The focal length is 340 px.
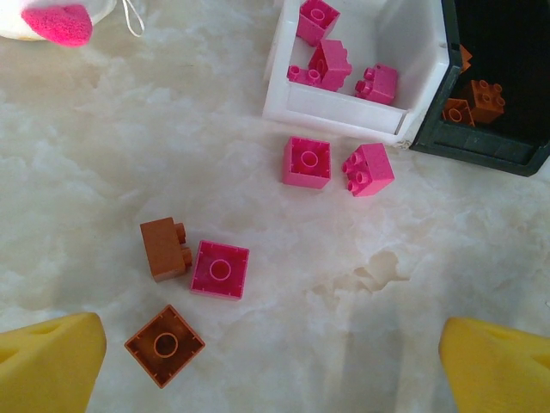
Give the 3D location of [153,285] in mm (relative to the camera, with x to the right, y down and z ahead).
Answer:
(-75, 49, 217)

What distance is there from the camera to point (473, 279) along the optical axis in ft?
0.901

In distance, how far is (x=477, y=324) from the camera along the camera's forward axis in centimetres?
8.3

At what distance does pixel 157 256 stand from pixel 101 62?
0.172 meters

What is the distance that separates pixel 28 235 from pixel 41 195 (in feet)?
0.089

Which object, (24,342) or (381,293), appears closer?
(24,342)

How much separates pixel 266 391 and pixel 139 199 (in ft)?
0.499

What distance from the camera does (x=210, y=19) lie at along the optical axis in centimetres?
30.2

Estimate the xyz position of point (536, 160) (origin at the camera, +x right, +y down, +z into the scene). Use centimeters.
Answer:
(22.5, -4.1, 28.1)

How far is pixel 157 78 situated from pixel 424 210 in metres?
0.246

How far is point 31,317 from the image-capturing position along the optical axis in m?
0.196

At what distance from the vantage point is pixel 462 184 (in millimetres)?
305

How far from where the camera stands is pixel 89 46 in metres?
0.265

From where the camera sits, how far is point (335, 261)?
0.827 feet

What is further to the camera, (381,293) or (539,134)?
(539,134)

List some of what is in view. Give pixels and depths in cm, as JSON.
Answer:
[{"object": "black tray", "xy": [481, 151], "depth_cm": 27.8}]

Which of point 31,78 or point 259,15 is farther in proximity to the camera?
point 259,15

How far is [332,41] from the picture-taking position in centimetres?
28.0
